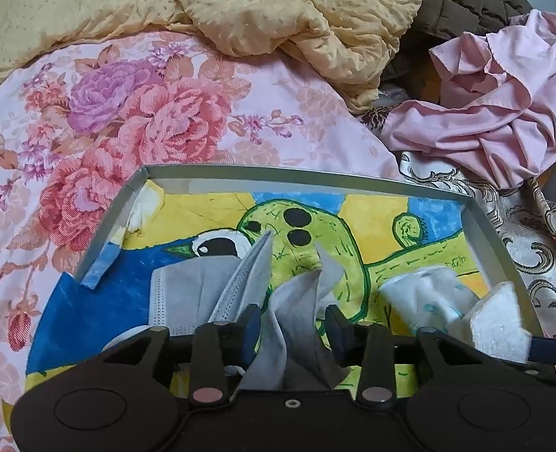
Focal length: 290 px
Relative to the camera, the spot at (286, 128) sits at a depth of 367 mm.
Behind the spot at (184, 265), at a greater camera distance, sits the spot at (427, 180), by 128 mm.
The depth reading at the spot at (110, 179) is 277 mm.
